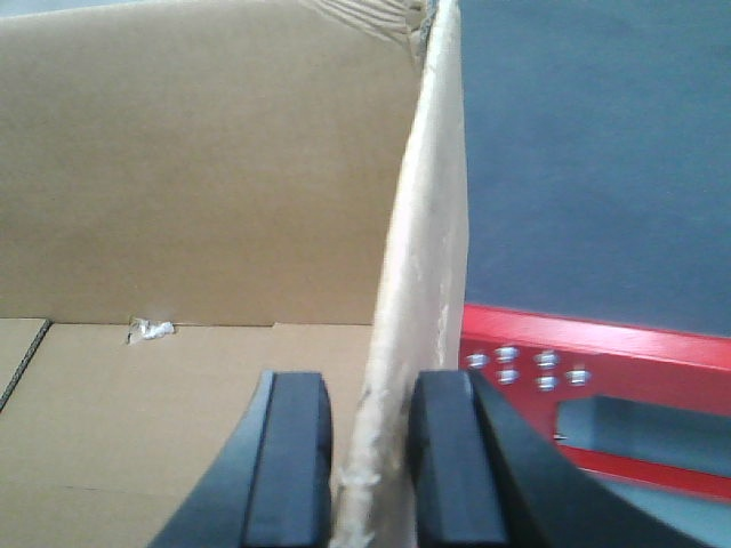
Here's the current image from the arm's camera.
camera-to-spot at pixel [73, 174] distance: 12.4 inches
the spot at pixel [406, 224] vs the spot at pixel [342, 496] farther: The spot at pixel [406, 224]
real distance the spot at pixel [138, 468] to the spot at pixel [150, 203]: 6.3 inches
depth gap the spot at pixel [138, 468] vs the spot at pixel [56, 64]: 3.2 inches
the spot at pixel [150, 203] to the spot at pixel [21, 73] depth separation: 1.9 inches
